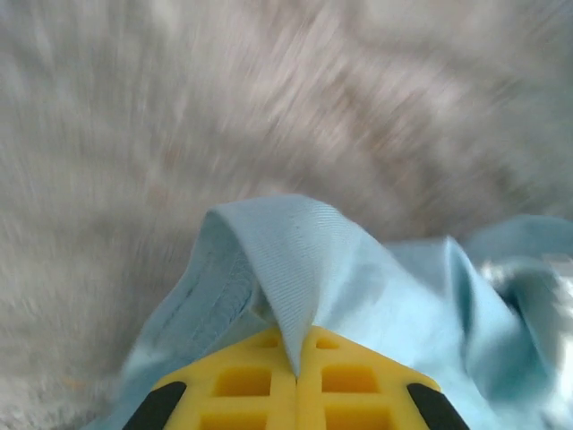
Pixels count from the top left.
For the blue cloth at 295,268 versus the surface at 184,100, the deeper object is the surface at 184,100.
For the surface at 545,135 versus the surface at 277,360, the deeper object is the surface at 545,135.
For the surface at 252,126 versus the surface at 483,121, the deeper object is the surface at 483,121.
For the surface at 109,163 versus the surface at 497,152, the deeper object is the surface at 497,152.
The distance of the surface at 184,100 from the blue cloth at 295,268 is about 11.6 centimetres.
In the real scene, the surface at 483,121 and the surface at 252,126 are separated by 22.5 centimetres, point to point.
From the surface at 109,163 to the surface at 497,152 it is 31.3 centimetres.
